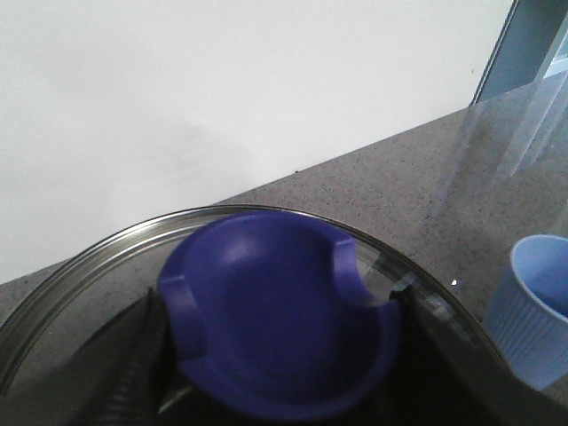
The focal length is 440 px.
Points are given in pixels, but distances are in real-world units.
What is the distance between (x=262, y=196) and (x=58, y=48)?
238 millimetres

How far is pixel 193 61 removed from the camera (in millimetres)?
345

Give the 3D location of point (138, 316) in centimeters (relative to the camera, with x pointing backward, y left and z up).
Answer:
(-9.2, 3.1, -2.5)

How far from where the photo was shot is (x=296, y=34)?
394 millimetres

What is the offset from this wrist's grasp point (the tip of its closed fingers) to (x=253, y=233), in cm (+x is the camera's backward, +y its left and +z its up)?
(-1.1, 0.9, 2.2)

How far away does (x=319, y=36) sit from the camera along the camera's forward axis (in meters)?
0.412

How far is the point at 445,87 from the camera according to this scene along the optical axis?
61.5 cm

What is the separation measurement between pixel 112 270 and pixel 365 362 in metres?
0.107

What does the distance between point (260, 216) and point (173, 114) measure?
0.824ft

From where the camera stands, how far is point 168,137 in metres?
0.362

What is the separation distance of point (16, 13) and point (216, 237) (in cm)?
22.5

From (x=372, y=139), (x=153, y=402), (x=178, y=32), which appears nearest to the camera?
(x=153, y=402)

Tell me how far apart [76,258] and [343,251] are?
0.103 metres

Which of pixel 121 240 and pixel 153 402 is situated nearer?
pixel 153 402

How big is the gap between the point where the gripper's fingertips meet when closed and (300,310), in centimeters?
0.5

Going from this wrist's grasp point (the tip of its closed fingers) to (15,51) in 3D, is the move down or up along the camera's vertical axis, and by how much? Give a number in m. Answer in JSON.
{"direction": "up", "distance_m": 0.120}

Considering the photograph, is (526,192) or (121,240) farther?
(526,192)

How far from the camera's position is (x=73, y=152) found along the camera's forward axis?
0.321 meters

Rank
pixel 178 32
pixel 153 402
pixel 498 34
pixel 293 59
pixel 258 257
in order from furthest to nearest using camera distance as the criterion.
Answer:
pixel 498 34 → pixel 293 59 → pixel 178 32 → pixel 258 257 → pixel 153 402

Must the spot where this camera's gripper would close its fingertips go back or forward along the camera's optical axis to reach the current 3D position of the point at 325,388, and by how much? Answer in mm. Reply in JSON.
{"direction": "back", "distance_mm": 18}

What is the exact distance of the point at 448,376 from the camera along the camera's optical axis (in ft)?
0.260

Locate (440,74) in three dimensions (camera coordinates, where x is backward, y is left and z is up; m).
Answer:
(-0.587, -0.208, 0.161)

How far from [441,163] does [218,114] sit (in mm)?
310

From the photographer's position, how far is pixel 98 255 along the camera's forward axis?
16.8 centimetres

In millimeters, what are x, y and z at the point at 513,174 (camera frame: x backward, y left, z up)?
(-561, -291, 27)

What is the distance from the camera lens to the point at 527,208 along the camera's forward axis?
1.679 feet

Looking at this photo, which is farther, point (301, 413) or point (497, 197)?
point (497, 197)
